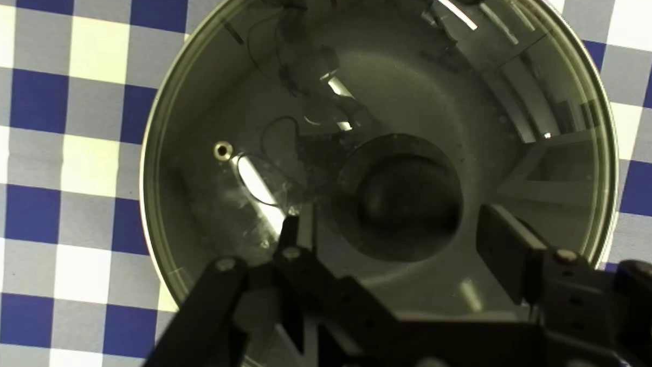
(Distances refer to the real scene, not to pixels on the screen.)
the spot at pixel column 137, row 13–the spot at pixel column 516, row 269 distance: 29.8 centimeters
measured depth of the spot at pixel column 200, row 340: 8.7 centimeters
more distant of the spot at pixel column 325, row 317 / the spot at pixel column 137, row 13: the spot at pixel column 137, row 13
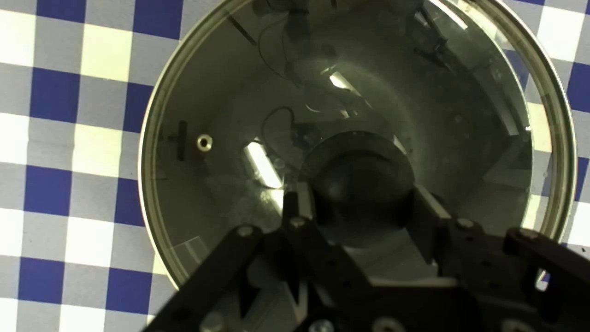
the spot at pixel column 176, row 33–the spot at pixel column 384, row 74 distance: 19.3 centimeters
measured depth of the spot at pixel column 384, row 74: 20.5 centimeters
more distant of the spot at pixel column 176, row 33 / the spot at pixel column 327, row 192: the spot at pixel column 176, row 33
